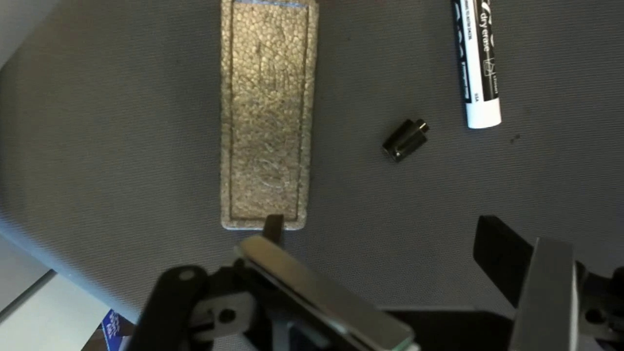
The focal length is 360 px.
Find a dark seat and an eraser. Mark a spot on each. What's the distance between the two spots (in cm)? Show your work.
Dark seat: pixel (122, 146), depth ≈ 22.2 cm
Eraser: pixel (265, 112), depth ≈ 19.8 cm
Difference in the image plane ≈ 9.3 cm
Depth difference = 22.2 - 19.8 = 2.4 cm
Total distance = √(difference in the image plane² + depth difference²) = √(9.3² + 2.4²) = 9.6 cm
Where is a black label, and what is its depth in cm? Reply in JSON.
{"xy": [488, 54], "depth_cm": 21.2}
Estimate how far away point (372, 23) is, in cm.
21.3
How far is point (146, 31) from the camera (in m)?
0.206
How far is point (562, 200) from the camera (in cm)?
25.3
